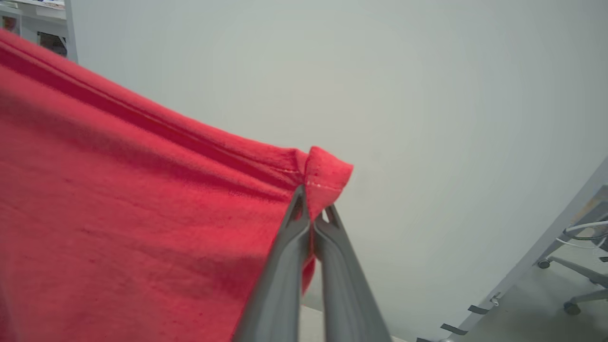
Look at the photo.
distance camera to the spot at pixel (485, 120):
36.5 cm
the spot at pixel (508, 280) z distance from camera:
45.5 cm
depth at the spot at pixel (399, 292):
53.8 cm
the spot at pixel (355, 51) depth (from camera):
38.5 cm
